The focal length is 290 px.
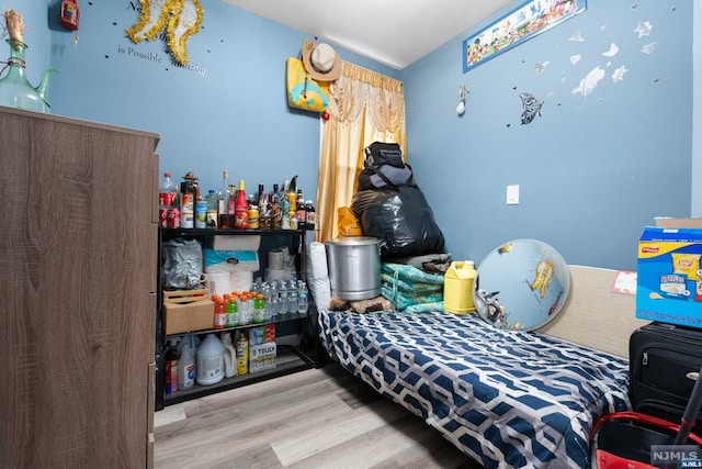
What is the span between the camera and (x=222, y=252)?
1.90 m

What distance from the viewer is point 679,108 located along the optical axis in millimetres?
1321

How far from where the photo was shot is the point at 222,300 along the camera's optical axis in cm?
177

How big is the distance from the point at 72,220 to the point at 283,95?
6.13ft

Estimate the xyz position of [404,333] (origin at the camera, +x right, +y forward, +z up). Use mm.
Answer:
(284, 1564, -528)

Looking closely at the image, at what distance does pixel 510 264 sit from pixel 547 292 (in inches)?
9.7

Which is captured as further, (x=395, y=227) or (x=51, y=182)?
(x=395, y=227)

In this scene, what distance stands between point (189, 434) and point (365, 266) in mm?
1274

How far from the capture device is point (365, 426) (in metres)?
1.42

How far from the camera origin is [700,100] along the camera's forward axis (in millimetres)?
1234

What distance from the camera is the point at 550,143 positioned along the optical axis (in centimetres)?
177

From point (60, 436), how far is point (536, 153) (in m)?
2.41

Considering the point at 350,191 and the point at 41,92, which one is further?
the point at 350,191

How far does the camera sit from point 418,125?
269 centimetres

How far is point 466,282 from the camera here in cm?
192

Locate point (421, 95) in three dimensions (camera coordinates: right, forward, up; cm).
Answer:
(64, 265, 126)

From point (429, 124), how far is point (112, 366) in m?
2.60

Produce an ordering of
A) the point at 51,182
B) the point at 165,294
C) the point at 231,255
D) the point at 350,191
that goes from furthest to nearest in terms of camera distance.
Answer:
the point at 350,191, the point at 231,255, the point at 165,294, the point at 51,182

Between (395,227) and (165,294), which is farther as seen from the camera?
(395,227)

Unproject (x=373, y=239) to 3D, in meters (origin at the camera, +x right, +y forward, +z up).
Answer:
(0.16, 2.06, -0.04)

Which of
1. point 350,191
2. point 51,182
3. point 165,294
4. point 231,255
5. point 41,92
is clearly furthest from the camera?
point 350,191

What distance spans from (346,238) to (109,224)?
1497mm

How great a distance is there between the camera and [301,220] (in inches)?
82.0
